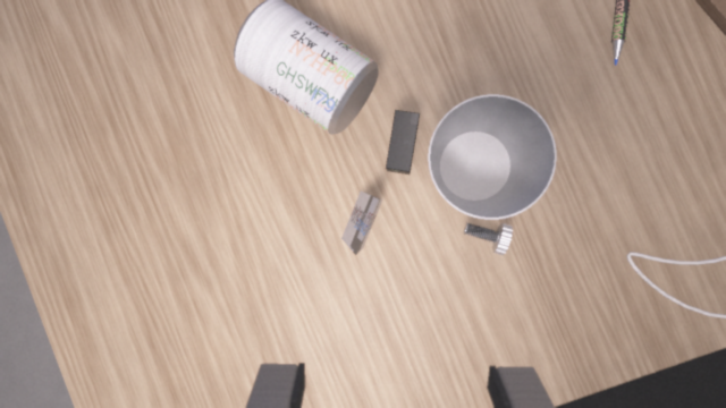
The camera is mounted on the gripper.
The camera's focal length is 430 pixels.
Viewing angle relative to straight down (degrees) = 6
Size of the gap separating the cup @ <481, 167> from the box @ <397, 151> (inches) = 0.7
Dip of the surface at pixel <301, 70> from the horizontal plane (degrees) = 14
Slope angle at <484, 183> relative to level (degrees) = 0
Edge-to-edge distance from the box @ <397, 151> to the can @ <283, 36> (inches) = 1.3
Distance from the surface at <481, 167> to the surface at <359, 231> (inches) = 5.2
